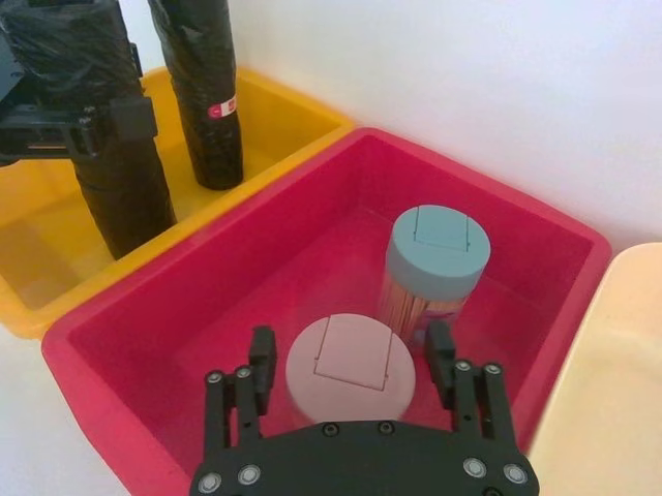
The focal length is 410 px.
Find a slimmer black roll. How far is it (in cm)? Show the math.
Position in the image: (208, 93)
Opposite edges: (176, 97), (235, 83)
Span in pixels = √((235 - 176)² + (97 - 83)²) = 61 px
Actual span ≈ 4.2 cm
Distance = focal length · actual span / span in pixels = 410 · 4.2 / 61 = 28.2 cm
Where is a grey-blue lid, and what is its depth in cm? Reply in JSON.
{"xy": [440, 253], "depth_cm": 19.3}
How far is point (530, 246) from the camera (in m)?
0.252
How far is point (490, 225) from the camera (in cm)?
26.3
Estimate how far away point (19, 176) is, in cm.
28.8
